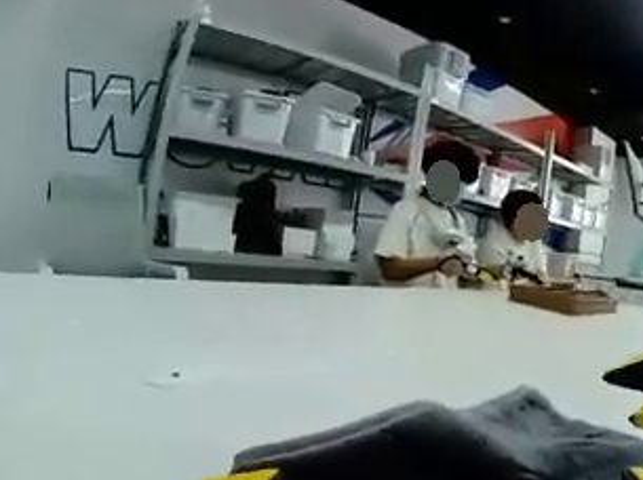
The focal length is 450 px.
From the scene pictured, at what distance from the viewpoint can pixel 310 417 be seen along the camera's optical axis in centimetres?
35.9

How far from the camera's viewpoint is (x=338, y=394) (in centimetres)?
42.5

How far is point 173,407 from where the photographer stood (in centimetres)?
34.1

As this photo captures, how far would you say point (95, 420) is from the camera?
0.289m

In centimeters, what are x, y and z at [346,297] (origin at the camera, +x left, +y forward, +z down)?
(-5.9, 106.4, 13.8)

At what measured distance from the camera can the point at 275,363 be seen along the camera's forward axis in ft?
1.640

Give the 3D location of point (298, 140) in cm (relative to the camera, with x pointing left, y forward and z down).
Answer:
(11.0, 186.8, -42.0)

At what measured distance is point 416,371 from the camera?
53.0 cm

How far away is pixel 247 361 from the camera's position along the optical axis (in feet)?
1.629

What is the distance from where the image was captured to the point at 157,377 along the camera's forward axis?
397 millimetres

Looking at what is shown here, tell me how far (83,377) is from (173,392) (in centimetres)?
9.2

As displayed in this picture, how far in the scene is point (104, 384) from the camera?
358 mm

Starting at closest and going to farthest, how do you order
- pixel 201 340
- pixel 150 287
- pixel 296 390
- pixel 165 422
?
pixel 165 422
pixel 296 390
pixel 201 340
pixel 150 287

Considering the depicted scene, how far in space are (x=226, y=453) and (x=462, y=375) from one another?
0.353m

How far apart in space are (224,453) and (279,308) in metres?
0.545

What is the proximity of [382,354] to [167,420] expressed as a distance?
34.9cm

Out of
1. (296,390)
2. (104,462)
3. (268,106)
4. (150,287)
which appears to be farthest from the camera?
(268,106)

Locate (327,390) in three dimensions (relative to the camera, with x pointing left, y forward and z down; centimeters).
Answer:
(-0.2, 43.3, 15.0)

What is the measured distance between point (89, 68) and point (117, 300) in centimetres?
180.7

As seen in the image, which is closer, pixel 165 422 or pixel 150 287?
pixel 165 422

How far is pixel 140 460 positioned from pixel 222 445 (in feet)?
0.211

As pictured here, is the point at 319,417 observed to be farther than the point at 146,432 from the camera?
Yes

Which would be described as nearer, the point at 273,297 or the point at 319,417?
the point at 319,417
